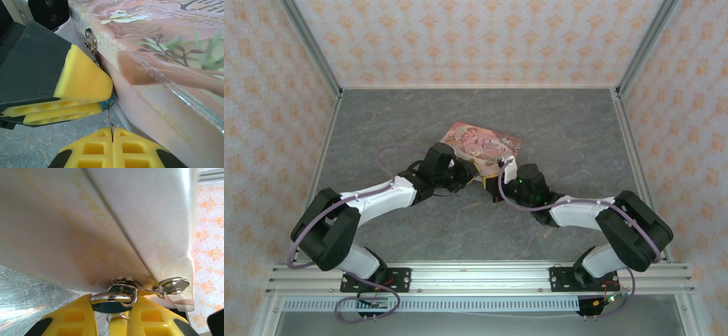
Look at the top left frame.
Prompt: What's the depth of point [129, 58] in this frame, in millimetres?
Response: About 62 mm.

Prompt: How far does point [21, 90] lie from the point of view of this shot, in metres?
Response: About 0.07 m.

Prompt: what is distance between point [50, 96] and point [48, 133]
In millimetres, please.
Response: About 238 mm.

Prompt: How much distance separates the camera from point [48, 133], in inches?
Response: About 10 in.

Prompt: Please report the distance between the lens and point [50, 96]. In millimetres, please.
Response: About 68 mm.

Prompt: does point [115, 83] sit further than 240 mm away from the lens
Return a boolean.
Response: False

